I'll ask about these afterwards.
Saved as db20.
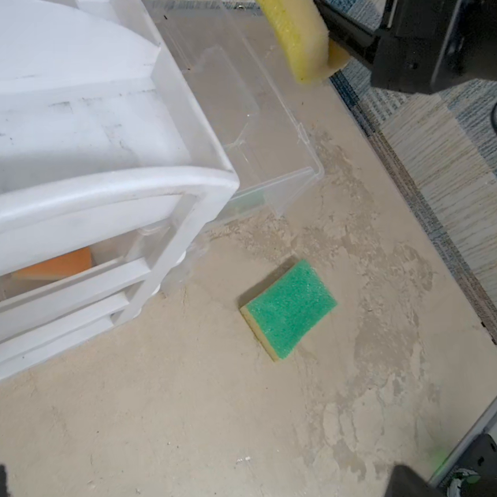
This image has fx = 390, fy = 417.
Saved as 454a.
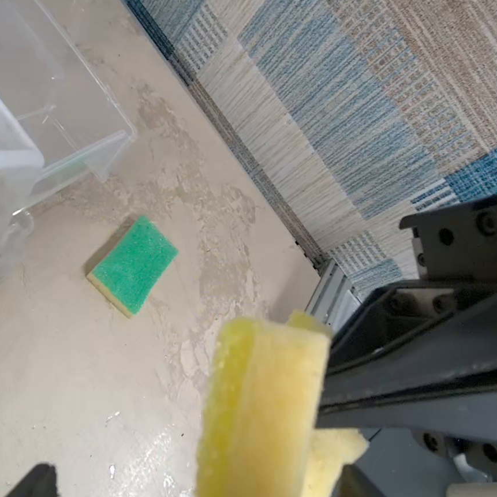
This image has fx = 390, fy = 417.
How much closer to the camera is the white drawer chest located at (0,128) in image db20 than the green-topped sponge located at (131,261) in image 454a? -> 28.3 cm
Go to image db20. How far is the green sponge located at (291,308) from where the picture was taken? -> about 46.3 cm
